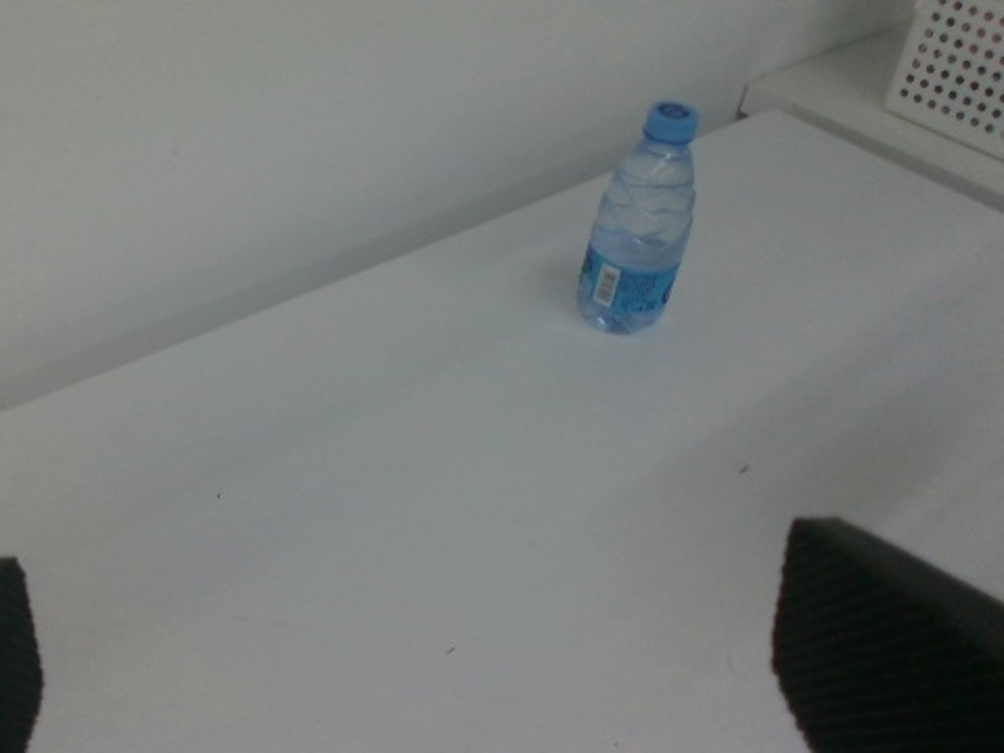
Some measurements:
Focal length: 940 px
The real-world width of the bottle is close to 6.3 cm.
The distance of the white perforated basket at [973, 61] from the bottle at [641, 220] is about 50.1 cm.
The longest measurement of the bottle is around 16.4 cm.
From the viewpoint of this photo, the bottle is 63.4 cm away.
